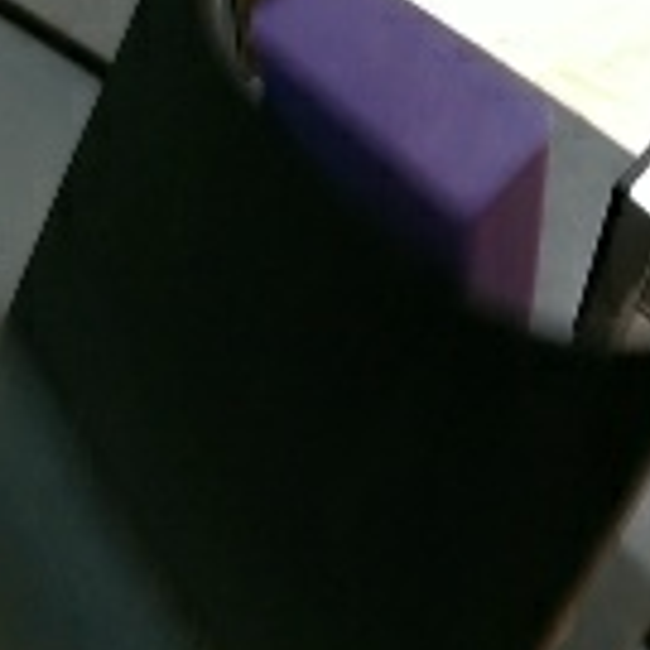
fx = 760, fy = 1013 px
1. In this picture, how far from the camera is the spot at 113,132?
15.4 centimetres
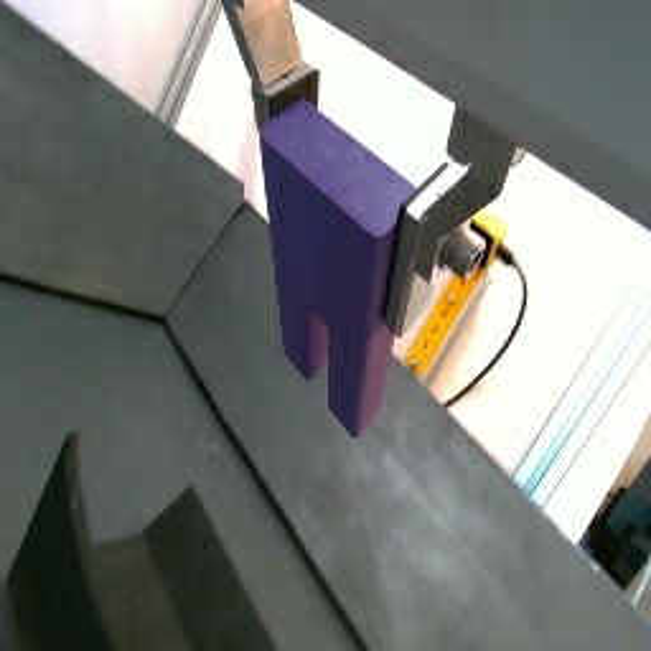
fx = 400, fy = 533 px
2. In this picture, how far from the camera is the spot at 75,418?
31.8 centimetres
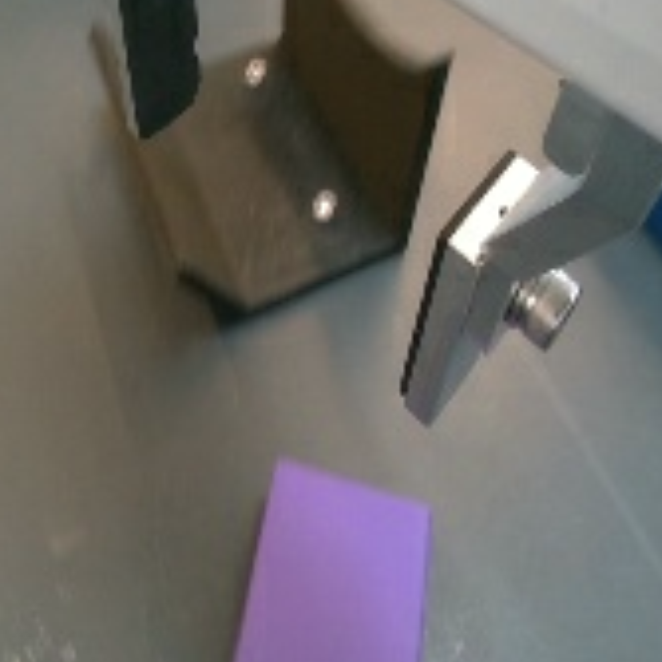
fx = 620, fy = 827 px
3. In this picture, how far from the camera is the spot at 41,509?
20.5 centimetres
